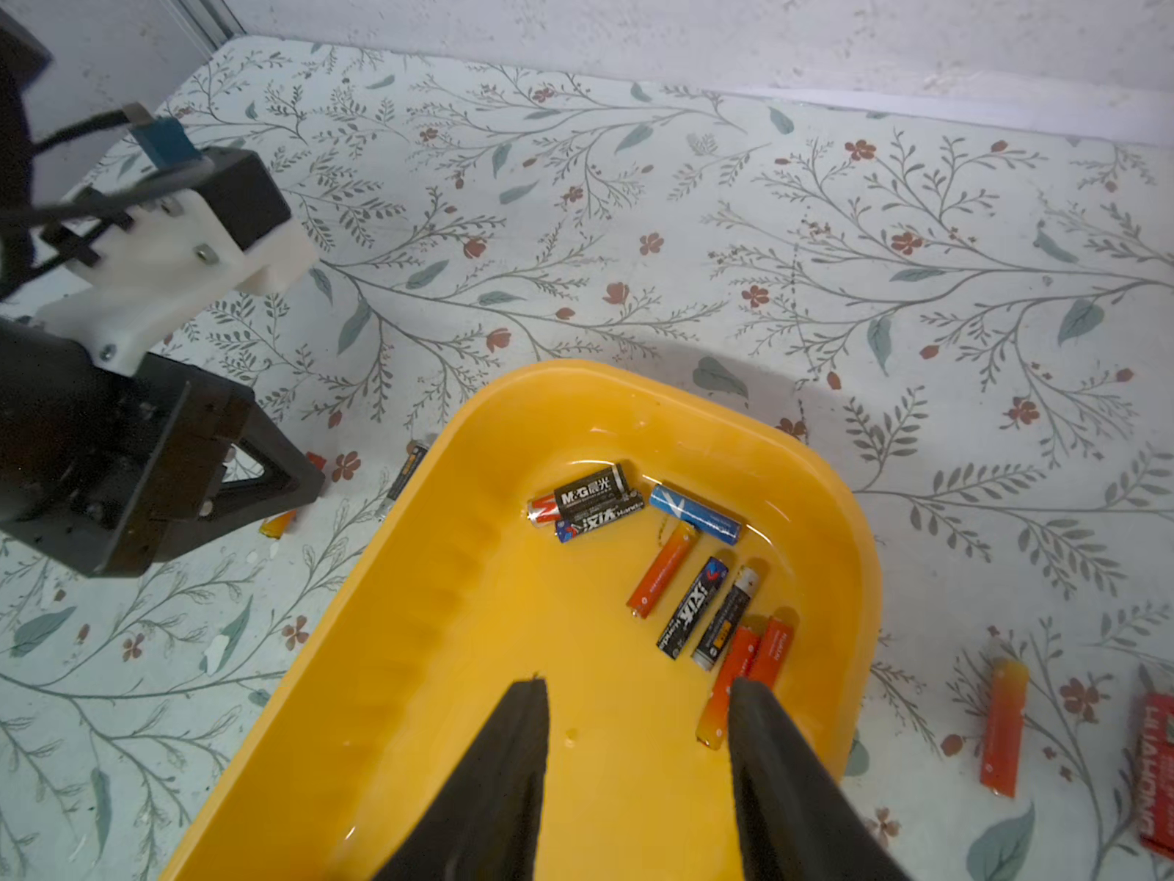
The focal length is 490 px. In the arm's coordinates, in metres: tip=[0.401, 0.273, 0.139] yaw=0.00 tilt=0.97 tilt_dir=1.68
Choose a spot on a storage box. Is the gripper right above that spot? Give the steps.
Storage box: at (409, 648)
Where the gripper would land: (682, 715)
Gap right in the picture: about -0.112 m
Gap up in the picture: about 0.022 m
Picture right, in the arm's axes = (cos(yaw), sin(yaw)) = (cos(0.00), sin(0.00)) = (1.000, 0.000)
Picture up, in the arm's axes = (-sin(yaw), cos(yaw)) = (0.000, 1.000)
Move = gap right * picture right + gap up * picture up = -0.112 * (1.000, 0.000) + 0.022 * (0.000, 1.000) = (-0.112, 0.022) m
Target = tip + move = (0.401, 0.273) + (-0.112, 0.022) = (0.289, 0.295) m
Length of the move = sqrt((-0.112)^2 + 0.022^2) = 0.114 m
Lined up (within 0.02 m)? 0.114 >= 0.02, so no
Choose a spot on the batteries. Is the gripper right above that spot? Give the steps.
Batteries: at (665, 568)
Where the gripper would land: (682, 715)
Gap right in the picture: about -0.005 m
Gap up in the picture: about 0.054 m
Picture right, in the arm's axes = (cos(yaw), sin(yaw)) = (cos(0.00), sin(0.00)) = (1.000, 0.000)
Picture up, in the arm's axes = (-sin(yaw), cos(yaw)) = (0.000, 1.000)
Move = gap right * picture right + gap up * picture up = -0.005 * (1.000, 0.000) + 0.054 * (0.000, 1.000) = (-0.005, 0.054) m
Target = tip + move = (0.401, 0.273) + (-0.005, 0.054) = (0.396, 0.327) m
Length of the move = sqrt((-0.005)^2 + 0.054^2) = 0.054 m
Lined up (within 0.02 m)? 0.054 >= 0.02, so no
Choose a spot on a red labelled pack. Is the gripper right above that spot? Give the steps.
Red labelled pack: at (1172, 777)
Where the gripper would land: (682, 715)
Gap right in the picture: about 0.166 m
Gap up in the picture: about -0.016 m
Picture right, in the arm's axes = (cos(yaw), sin(yaw)) = (cos(0.00), sin(0.00)) = (1.000, 0.000)
Picture up, in the arm's axes = (-sin(yaw), cos(yaw)) = (0.000, 1.000)
Move = gap right * picture right + gap up * picture up = 0.166 * (1.000, 0.000) + (-0.016) * (0.000, 1.000) = (0.166, -0.016) m
Target = tip + move = (0.401, 0.273) + (0.166, -0.016) = (0.567, 0.257) m
Length of the move = sqrt(0.166^2 + (-0.016)^2) = 0.167 m
Lined up (within 0.02 m)? 0.167 >= 0.02, so no
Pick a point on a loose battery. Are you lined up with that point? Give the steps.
Loose battery: at (1001, 728)
Where the gripper would land: (682, 715)
Gap right in the picture: about 0.118 m
Gap up in the picture: about -0.003 m
Picture right, in the arm's axes = (cos(yaw), sin(yaw)) = (cos(0.00), sin(0.00)) = (1.000, 0.000)
Picture up, in the arm's axes = (-sin(yaw), cos(yaw)) = (0.000, 1.000)
Move = gap right * picture right + gap up * picture up = 0.118 * (1.000, 0.000) + (-0.003) * (0.000, 1.000) = (0.118, -0.003) m
Target = tip + move = (0.401, 0.273) + (0.118, -0.003) = (0.519, 0.270) m
Length of the move = sqrt(0.118^2 + (-0.003)^2) = 0.118 m
Lined up (within 0.02 m)? 0.118 >= 0.02, so no
